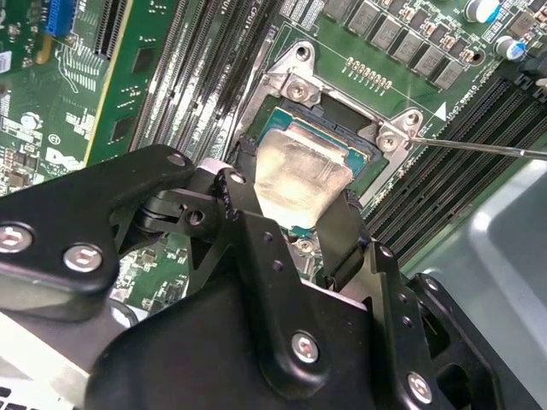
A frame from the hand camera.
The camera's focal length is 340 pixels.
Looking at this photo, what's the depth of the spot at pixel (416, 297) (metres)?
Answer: 0.099 metres
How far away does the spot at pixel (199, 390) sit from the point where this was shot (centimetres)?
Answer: 5.3 centimetres
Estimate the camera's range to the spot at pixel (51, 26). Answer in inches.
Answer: 4.7 inches
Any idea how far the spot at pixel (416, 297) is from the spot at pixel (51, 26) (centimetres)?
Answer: 15.3 centimetres
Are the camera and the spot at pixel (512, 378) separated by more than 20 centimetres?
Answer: no
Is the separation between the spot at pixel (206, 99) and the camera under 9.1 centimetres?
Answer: no
